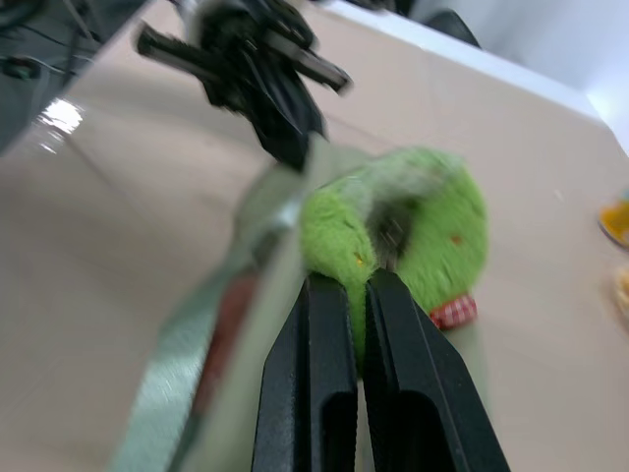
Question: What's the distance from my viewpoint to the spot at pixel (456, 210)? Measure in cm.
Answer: 10.8 cm

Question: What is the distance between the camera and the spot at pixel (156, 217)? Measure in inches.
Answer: 11.0 in

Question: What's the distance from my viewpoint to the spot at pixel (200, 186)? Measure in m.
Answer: 0.309 m

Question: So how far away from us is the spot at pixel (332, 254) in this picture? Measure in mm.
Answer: 86 mm

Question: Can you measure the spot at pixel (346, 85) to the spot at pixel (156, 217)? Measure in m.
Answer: 0.160 m

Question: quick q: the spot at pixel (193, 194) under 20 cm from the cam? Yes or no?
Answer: no

